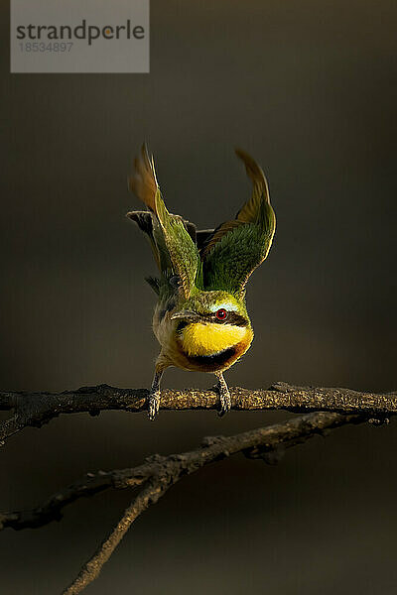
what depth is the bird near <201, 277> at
Around 417 mm.
